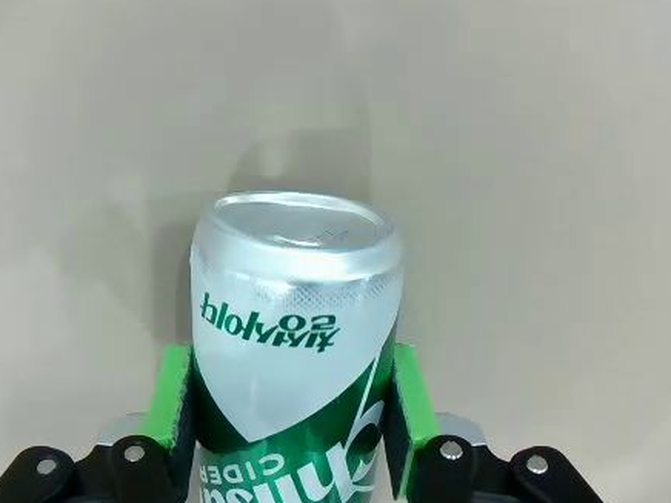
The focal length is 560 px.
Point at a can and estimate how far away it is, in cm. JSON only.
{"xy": [296, 271], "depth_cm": 10.7}
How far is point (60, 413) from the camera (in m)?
0.170
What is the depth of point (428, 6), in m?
0.146
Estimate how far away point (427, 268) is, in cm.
17.0
